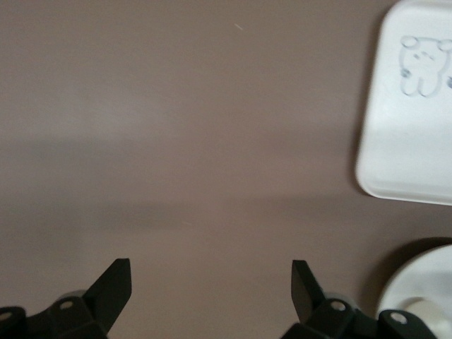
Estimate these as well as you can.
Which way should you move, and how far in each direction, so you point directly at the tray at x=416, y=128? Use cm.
right: 22.9, then up: 10.0
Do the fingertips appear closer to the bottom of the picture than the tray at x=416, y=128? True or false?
True
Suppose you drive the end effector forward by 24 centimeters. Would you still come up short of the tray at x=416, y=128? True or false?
False
